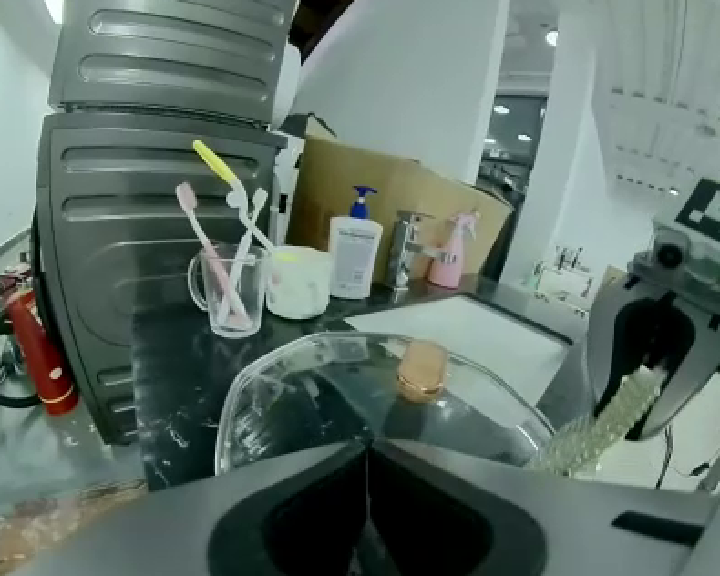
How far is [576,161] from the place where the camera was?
1427 mm

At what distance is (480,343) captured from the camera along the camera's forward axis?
45.3cm

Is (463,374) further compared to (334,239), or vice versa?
(334,239)

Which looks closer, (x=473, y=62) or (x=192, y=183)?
(x=192, y=183)

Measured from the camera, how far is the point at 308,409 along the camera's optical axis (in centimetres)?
22.7

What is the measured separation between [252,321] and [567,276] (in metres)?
1.647

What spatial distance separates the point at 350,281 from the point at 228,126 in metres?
0.439

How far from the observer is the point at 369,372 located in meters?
0.297

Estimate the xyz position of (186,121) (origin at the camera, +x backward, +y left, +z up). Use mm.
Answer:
(-468, 351, 348)

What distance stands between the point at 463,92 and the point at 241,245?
1240 millimetres

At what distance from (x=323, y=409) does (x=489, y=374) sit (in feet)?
0.706

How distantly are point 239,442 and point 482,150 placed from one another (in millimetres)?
1344

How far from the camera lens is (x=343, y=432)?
208 millimetres

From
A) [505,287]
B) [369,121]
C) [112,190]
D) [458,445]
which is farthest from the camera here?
[369,121]

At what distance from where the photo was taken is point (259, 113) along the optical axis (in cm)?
56.3

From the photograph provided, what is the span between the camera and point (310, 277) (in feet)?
1.233

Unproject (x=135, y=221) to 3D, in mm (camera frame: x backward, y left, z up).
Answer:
(-475, 463, 146)

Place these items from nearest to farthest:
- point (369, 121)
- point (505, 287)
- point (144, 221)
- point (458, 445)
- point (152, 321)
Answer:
point (458, 445), point (152, 321), point (144, 221), point (505, 287), point (369, 121)

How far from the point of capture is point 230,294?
0.318m

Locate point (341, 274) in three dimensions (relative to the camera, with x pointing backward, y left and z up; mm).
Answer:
(-493, 33, 25)

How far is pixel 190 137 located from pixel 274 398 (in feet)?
1.839

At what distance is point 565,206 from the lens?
1.541 metres
